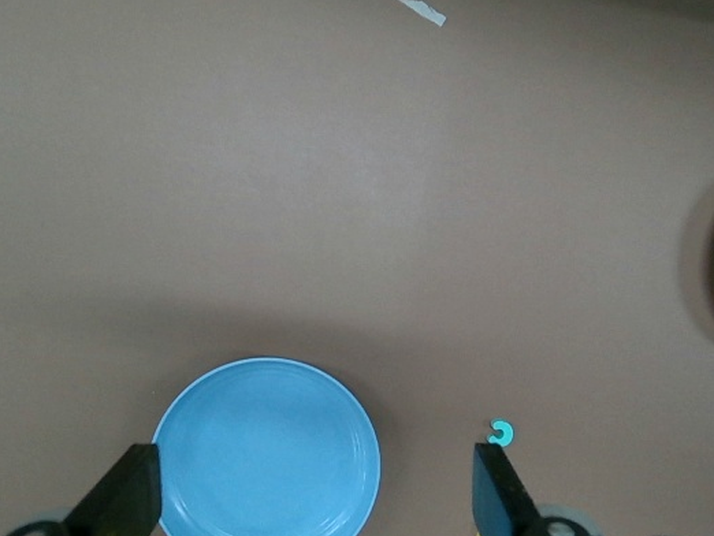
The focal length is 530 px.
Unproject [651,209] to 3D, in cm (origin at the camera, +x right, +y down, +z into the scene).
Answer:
(27.5, -5.4, 49.4)

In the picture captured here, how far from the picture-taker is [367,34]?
0.460m

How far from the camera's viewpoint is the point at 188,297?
0.464m

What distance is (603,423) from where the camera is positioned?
1.661 feet

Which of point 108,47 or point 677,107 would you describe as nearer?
point 108,47

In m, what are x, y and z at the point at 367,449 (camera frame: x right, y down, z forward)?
(0.009, 0.160, 0.472)

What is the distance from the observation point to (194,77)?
0.450 metres

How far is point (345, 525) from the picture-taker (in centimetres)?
47.3

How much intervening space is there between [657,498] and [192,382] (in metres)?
0.456

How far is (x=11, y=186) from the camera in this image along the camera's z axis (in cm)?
44.4

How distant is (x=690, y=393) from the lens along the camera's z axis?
0.512 metres

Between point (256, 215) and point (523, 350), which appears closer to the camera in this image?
point (256, 215)

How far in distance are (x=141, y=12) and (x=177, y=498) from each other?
0.421m

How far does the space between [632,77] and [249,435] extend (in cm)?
47.8

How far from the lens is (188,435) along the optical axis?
466mm

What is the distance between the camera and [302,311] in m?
0.474

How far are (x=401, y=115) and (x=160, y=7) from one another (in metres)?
0.226

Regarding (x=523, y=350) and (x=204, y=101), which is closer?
(x=204, y=101)

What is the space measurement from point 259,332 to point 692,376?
1.357ft

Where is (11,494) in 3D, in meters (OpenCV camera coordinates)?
(-0.304, 0.199, 0.463)

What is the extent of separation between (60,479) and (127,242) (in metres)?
0.218
